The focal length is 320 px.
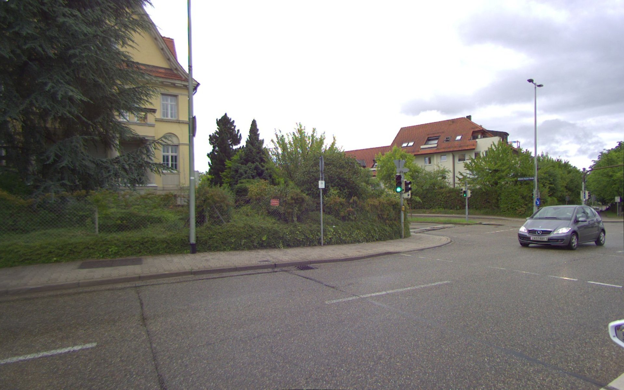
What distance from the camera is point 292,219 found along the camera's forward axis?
11.0 m

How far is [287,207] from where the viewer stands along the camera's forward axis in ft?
35.3

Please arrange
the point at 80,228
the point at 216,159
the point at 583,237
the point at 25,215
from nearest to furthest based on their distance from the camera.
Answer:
the point at 80,228 < the point at 25,215 < the point at 583,237 < the point at 216,159

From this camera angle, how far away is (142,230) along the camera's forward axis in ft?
28.1

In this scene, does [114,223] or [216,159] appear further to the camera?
[216,159]

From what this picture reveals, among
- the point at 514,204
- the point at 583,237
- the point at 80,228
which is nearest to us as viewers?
the point at 80,228

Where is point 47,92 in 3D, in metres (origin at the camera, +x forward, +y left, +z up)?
(8.53, 7.11, 2.68)

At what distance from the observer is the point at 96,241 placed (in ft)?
26.2

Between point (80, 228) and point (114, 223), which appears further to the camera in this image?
point (114, 223)

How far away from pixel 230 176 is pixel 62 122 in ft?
37.3

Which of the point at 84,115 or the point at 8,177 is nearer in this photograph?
the point at 8,177

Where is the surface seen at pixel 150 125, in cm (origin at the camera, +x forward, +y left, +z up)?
(1870, 959, 404)

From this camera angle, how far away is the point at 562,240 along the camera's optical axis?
1170cm

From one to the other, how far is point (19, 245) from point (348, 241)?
9.34m

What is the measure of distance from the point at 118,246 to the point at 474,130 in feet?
166

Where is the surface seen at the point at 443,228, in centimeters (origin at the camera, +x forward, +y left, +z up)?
(2283, -923, -212)

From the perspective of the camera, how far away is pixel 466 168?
1748 inches

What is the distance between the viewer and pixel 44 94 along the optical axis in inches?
328

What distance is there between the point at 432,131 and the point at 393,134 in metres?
7.29

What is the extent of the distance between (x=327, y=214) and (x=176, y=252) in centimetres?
593

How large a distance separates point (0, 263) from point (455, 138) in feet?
166

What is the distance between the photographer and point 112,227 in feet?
30.0

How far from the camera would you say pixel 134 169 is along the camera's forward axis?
38.4 ft
